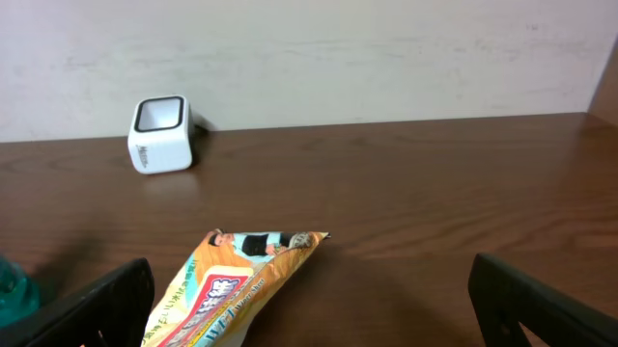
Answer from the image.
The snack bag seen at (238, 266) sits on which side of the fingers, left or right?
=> left
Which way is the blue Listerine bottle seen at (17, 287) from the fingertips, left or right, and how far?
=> 24.0 centimetres left
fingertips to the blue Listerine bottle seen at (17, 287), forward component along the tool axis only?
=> 12.2 centimetres
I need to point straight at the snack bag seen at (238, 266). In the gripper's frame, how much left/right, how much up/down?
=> 5.5 centimetres left / 10.2 centimetres down
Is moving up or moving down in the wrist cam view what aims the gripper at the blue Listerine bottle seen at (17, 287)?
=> down
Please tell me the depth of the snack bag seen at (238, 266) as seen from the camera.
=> 25.1 centimetres
